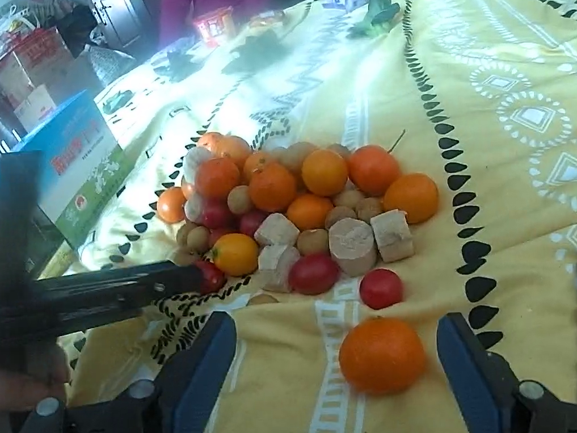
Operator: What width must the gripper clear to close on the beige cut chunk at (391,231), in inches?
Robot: 0.8 in.
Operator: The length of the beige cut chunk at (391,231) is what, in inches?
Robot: 1.2 in.
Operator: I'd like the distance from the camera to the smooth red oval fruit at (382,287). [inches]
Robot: 7.7 in.
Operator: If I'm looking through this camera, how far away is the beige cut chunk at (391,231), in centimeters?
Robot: 21.5 cm.
